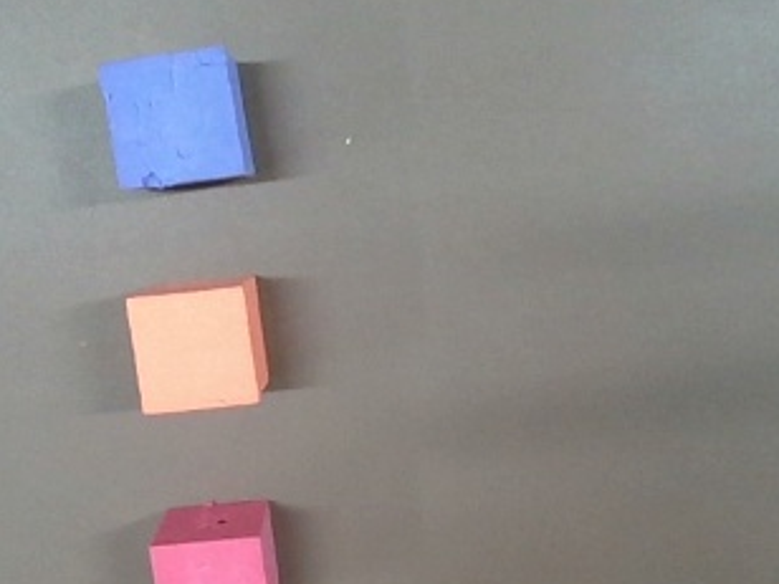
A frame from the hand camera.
[request] For the pinkish-red cube seen at (216,575) to come early in a sideways sweep across the picture, which side should the sweep start on, right or left?
A) left
B) right
[reply] A) left
[request] Suppose the robot wants the orange block seen at (198,334) dead centre in its view. Should it rotate the camera left or right?
A) left
B) right
[reply] A) left
[request] If the picture were flipped upside down, would the pinkish-red cube seen at (216,575) be above the purple-blue cube seen at (175,115)?
A) no
B) yes
[reply] B) yes
